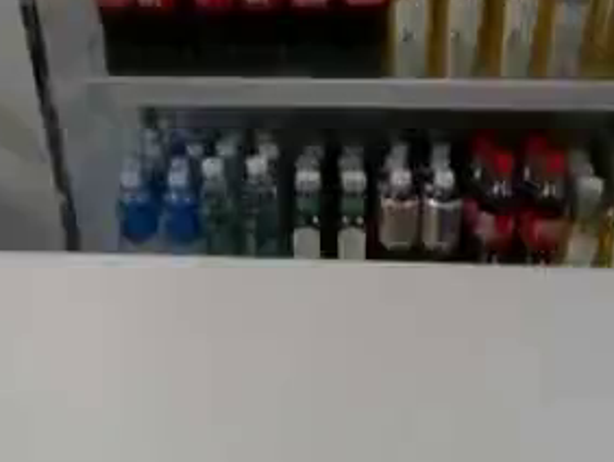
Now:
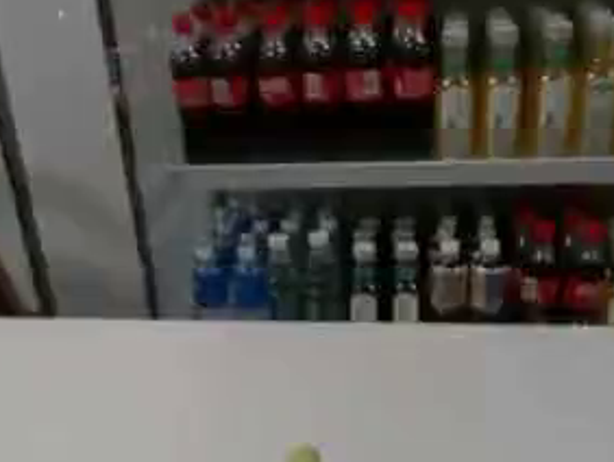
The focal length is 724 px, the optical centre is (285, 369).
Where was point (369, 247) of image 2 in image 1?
[312, 176]
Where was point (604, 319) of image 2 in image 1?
[563, 259]
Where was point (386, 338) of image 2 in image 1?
[339, 283]
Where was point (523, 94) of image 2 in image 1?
[487, 6]
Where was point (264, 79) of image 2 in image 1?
out of view
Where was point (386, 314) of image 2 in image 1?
[331, 251]
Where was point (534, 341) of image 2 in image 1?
[522, 289]
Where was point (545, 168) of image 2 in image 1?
[507, 92]
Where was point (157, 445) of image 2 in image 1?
[35, 428]
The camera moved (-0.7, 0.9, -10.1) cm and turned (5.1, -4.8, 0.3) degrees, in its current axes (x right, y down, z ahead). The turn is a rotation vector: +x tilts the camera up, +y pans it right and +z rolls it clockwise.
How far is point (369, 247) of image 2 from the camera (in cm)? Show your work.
Same point in image 1: (312, 176)
Lens distortion: small
Corrected for the turn = (312, 176) rotated by (-5.1, 4.8, -0.3) degrees = (371, 242)
Shift in y = 242 - 247 = -5 px, too small to triangulate
Depth by eye ~ 125.6 cm
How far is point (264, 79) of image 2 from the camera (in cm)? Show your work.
Same point in image 1: out of view, so can't triangulate
Depth by eye ~ 115.8 cm
